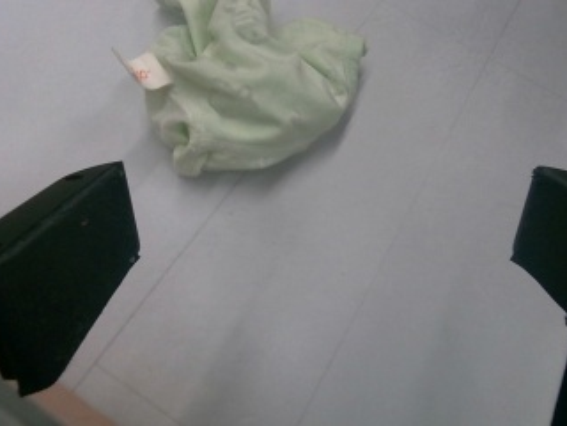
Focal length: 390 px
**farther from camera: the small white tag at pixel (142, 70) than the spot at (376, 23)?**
no

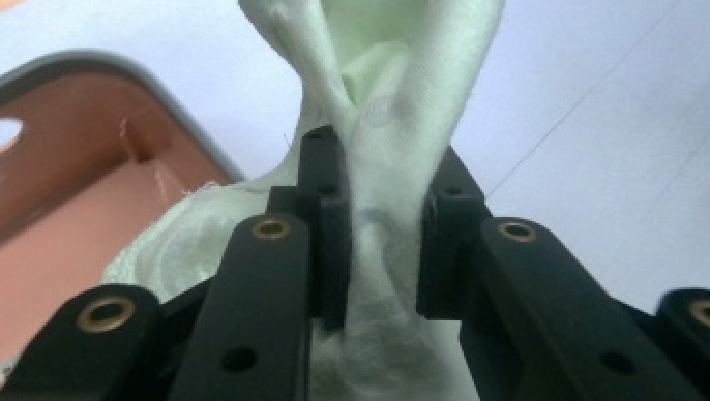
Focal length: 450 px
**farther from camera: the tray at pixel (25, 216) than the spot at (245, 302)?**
yes

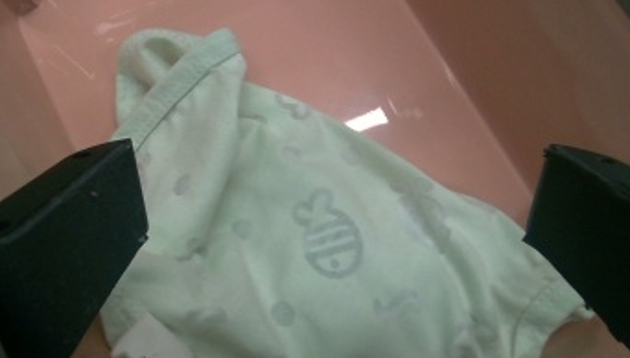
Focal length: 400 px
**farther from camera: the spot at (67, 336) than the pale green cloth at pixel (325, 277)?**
no

